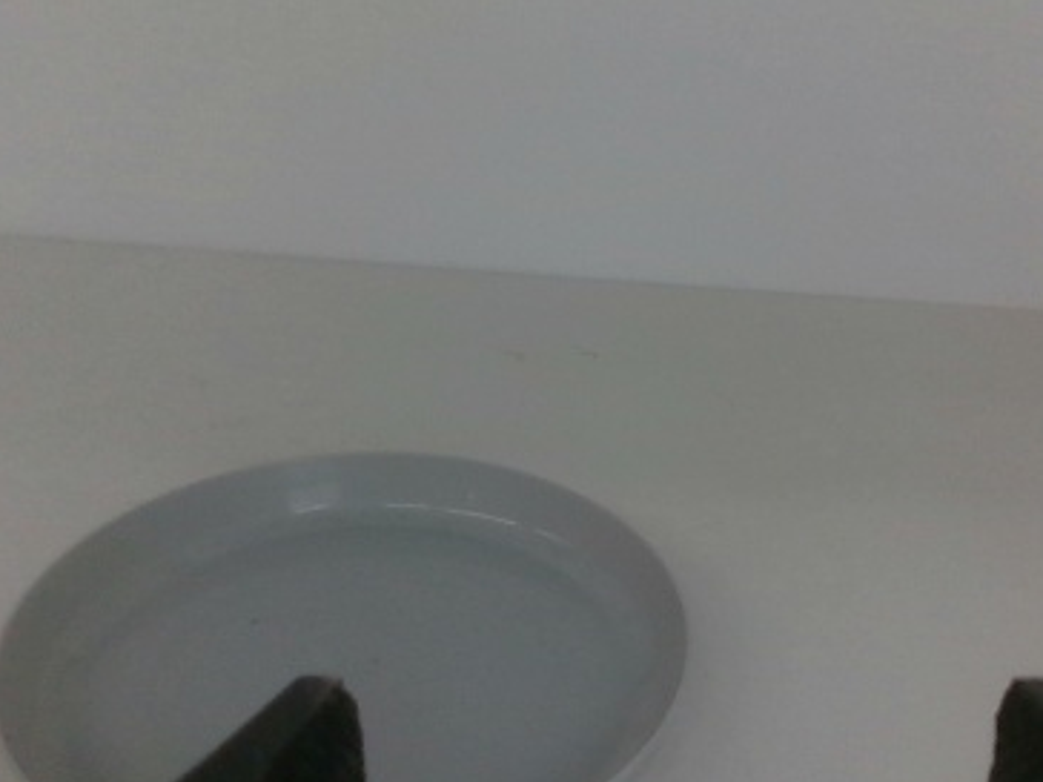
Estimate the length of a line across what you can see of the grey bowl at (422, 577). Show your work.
True size ~ 18.5 cm
Edges: (48, 576), (645, 748)
Apparent size = sqrt((645 - 48)**2 + (748 - 576)**2) = 621 px
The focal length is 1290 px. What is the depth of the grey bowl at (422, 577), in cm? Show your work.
Distance from the camera = focal length * true size / apparent size = 1290 * 18.5 / 621 = 38.4 cm
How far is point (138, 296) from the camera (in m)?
0.59
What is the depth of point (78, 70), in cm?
61.5
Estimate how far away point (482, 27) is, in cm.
59.9
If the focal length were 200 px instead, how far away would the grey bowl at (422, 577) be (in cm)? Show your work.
Distance from the camera = focal length * true size / apparent size = 200 * 18.5 / 621 = 6.0 cm
